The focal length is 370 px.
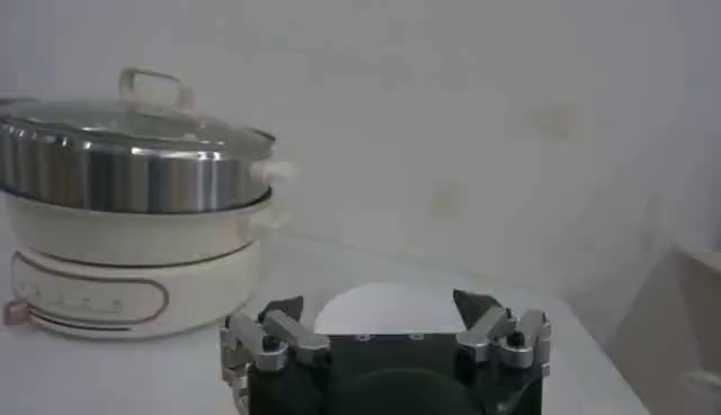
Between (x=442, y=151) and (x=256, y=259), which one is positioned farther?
(x=442, y=151)

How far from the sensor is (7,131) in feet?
1.102

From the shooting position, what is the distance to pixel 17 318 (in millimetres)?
374

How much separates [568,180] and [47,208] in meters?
0.734

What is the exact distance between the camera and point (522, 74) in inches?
24.70

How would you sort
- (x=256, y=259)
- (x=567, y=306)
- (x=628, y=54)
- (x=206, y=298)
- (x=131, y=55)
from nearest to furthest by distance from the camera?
(x=206, y=298) → (x=256, y=259) → (x=628, y=54) → (x=567, y=306) → (x=131, y=55)

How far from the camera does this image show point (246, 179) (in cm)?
41.4

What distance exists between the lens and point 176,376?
36.0 centimetres

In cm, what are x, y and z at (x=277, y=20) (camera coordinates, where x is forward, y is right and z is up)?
(68.7, -16.1, 36.1)

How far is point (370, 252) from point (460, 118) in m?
0.309

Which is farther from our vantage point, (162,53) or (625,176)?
(162,53)

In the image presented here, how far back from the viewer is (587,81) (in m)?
0.611

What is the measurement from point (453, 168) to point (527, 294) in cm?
27.4

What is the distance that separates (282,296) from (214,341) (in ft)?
0.426

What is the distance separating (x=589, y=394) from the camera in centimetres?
43.7

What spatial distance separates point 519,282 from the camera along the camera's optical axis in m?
0.707

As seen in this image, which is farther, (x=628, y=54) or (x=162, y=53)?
(x=162, y=53)

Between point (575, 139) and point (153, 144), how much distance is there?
2.100 ft

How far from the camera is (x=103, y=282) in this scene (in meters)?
0.365

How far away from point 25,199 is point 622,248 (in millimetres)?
854

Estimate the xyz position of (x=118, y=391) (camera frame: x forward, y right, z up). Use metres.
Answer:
(0.331, -0.223, -0.163)

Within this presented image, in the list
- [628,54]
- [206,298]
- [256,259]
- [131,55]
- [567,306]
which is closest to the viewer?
[206,298]

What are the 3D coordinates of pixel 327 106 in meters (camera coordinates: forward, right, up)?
(0.707, -0.069, 0.204)
